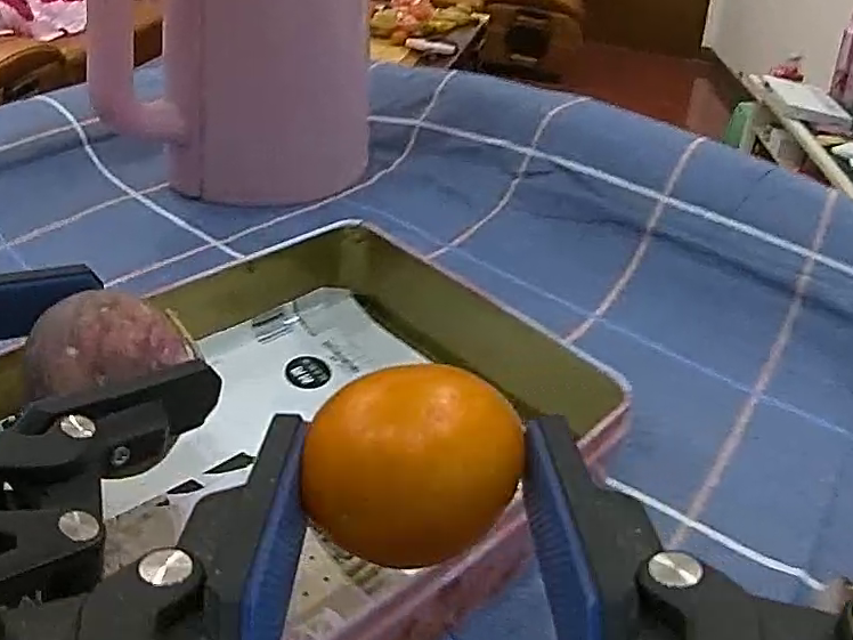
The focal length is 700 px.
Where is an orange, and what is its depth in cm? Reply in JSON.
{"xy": [414, 454], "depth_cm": 10.2}
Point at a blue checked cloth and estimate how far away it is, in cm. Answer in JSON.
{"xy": [851, 397], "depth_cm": 28.4}
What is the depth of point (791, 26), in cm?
277.0
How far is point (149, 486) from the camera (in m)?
0.225
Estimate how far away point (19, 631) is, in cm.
6.2
